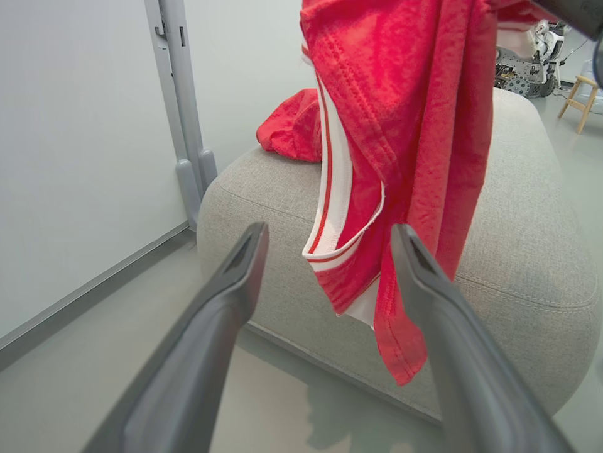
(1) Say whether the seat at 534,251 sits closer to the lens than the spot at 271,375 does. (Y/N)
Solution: Y
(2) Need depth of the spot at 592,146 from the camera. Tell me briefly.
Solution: Estimated at 1799 mm.
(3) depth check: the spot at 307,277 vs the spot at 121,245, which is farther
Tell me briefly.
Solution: The spot at 121,245, it's more distant.
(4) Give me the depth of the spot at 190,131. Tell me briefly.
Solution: Approximately 701 mm.
